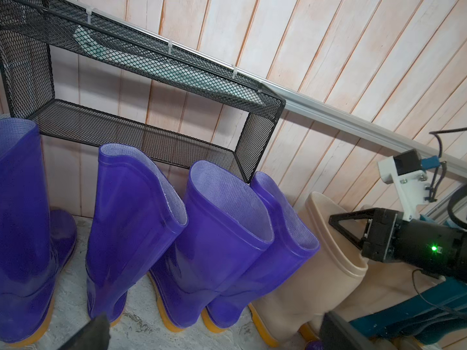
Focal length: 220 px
Along the gripper's pointing direction, how far is the fingertip plane from the purple boots? Report lengths in inches. No need to be exact. Digits only.
6
